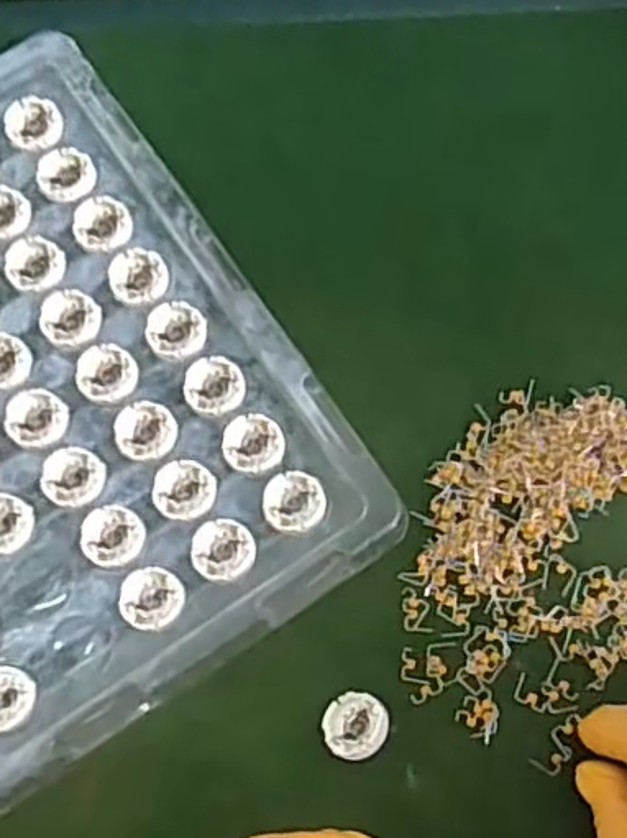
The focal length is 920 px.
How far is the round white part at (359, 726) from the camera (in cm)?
32.8
